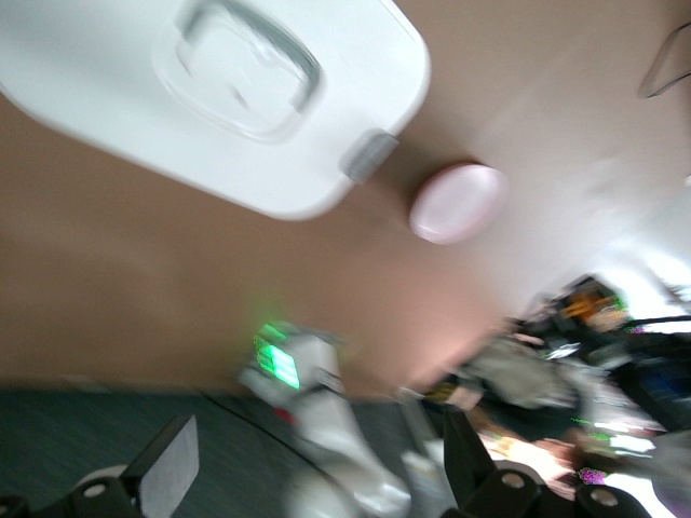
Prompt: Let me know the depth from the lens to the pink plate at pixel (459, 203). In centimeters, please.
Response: That's 82.2 cm.

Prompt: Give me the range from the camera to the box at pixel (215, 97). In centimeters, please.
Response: It's about 35.7 cm away.

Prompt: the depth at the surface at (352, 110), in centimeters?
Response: 41.1 cm.

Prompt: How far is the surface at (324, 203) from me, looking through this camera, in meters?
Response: Its depth is about 0.487 m.

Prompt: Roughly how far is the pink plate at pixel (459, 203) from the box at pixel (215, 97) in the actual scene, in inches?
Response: About 22.5 in.

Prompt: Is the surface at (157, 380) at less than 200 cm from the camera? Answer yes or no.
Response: yes

